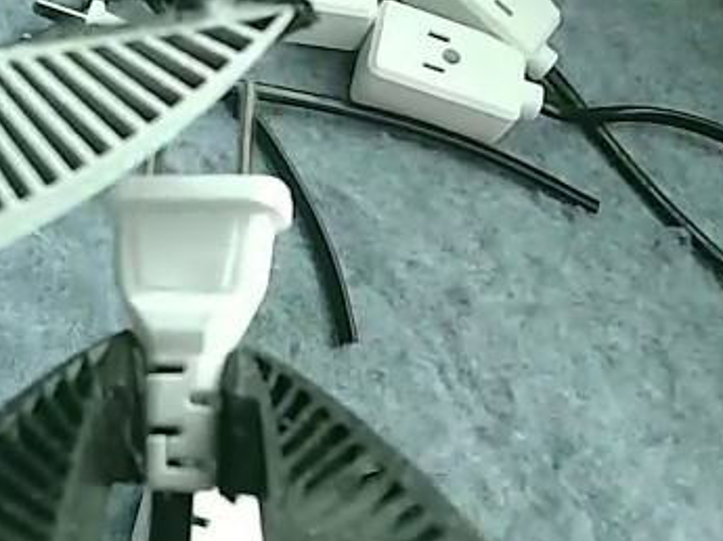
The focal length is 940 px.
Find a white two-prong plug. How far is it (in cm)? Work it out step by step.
Location: (195, 237)
Endpoints: (201, 177), (208, 488)
Size in the image = √((208 − 201)² + (488 − 177)²) = 311 px
Physical size ≈ 3.7 cm
Distance from the camera = focal length × physical size ÷ size in the image = 940 × 3.7 ÷ 311 = 11.2 cm
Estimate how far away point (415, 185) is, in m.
0.281
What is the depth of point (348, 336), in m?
0.249
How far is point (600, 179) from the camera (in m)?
0.301
